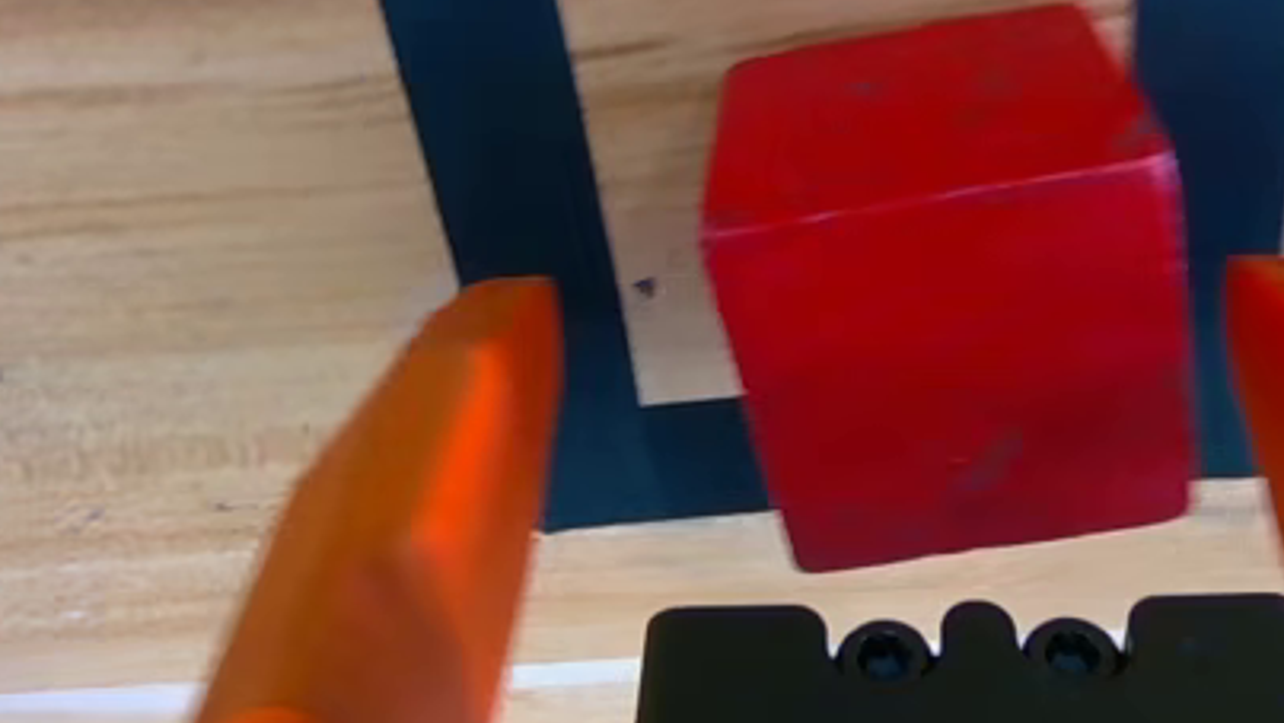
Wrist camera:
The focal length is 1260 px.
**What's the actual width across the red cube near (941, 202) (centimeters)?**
Approx. 3.9 centimeters.

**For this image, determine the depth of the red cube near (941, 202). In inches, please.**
Approx. 4.0 inches.

